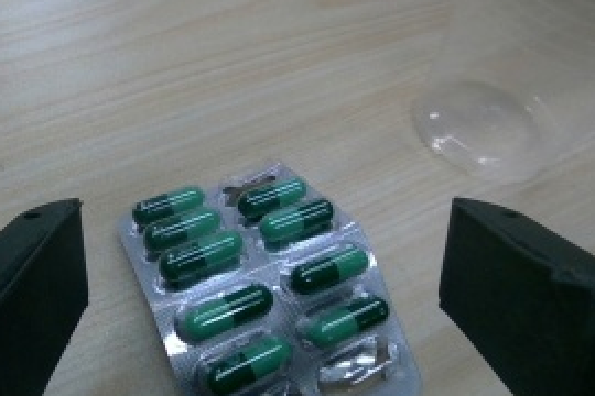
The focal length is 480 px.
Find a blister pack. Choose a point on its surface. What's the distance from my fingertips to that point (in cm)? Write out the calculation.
Where the fingertips would meet: pixel (270, 225), depth ≈ 11.4 cm
Blister pack: pixel (256, 267), depth ≈ 12.3 cm
Forward = object depth − fingertip depth = 12.3 − 11.4 = 0.9 cm
Right of the fingertips ≈ -0.3 cm
Down from the fingertips ≈ 1.1 cm
Distance = √(forward² + right² + down²) = √(0.9² + (-0.3)² + 1.1²) = 1.5 cm
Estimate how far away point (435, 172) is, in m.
0.16
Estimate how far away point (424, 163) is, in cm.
16.3
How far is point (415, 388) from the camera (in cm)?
12.0
